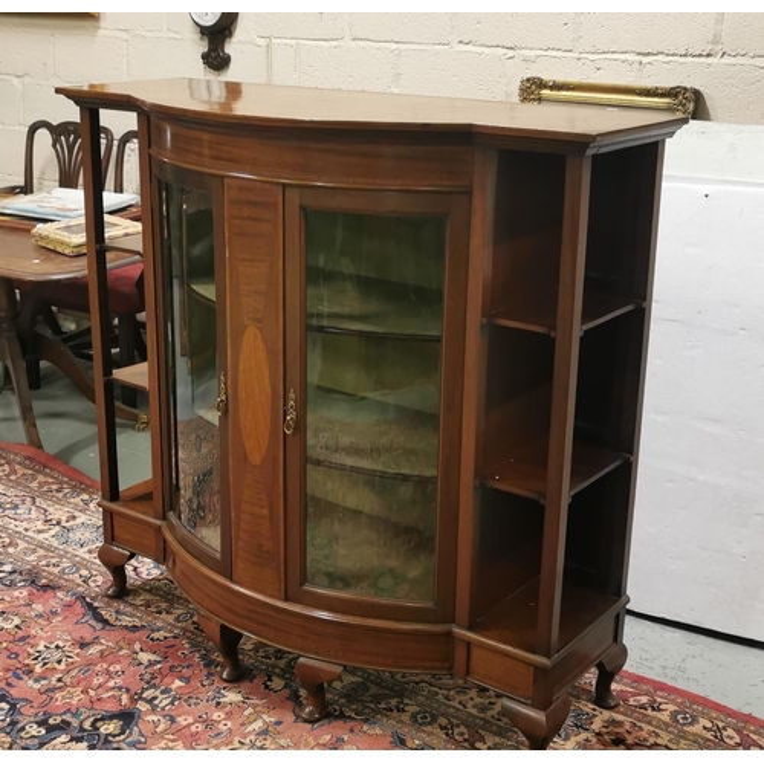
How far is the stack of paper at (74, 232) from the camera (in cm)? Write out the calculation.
Edges: (36, 243), (141, 224)
True size ~ 30.7 cm
Size in pixels = sqrt((141 - 36)**2 + (243 - 224)**2) = 107 px
Focal length ~ 1110 px
Depth = focal length * true size / size in pixels = 1110 * 30.7 / 107 = 318.5 cm
